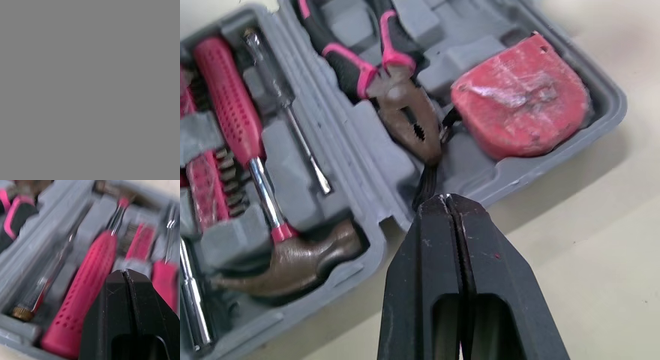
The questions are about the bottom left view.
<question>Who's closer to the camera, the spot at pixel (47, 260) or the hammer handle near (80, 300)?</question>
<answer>hammer handle near (80, 300)</answer>
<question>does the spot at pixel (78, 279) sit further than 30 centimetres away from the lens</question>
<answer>no</answer>
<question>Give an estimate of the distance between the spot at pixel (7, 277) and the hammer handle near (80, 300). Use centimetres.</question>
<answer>4.9</answer>
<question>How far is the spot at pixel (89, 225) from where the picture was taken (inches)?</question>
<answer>6.5</answer>
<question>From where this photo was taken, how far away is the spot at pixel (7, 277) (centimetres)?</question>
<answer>12.9</answer>
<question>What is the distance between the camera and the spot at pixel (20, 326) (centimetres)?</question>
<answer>11.1</answer>
